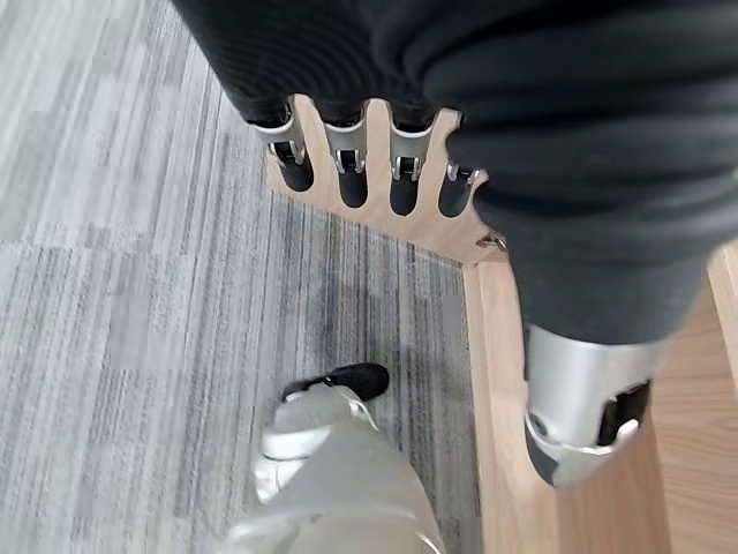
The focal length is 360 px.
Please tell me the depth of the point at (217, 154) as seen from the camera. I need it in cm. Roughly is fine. 68 centimeters.
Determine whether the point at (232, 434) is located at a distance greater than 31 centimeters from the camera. Yes.
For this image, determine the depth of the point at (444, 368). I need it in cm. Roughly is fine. 69 centimeters.
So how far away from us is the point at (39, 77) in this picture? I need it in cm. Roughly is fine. It's roughly 64 centimeters from the lens.
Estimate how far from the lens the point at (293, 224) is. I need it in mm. It's roughly 682 millimeters from the lens.
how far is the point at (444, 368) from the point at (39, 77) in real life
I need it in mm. That's roughly 911 millimeters.
